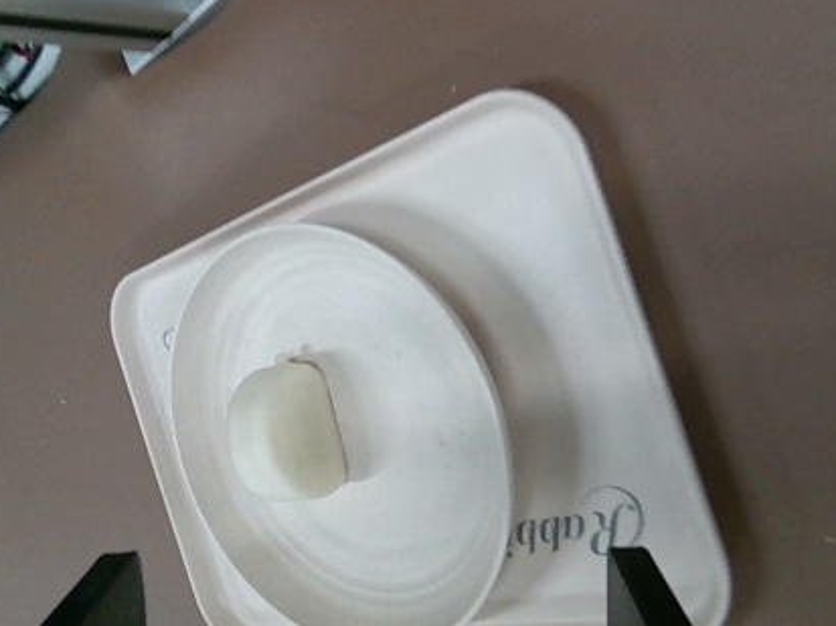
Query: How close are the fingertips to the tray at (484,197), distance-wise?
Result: about 0.176 m
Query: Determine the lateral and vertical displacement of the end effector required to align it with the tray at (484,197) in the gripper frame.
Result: 0.035 m to the right; 0.073 m up
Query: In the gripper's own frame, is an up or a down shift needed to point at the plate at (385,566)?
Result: down
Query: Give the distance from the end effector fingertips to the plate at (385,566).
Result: about 0.224 m
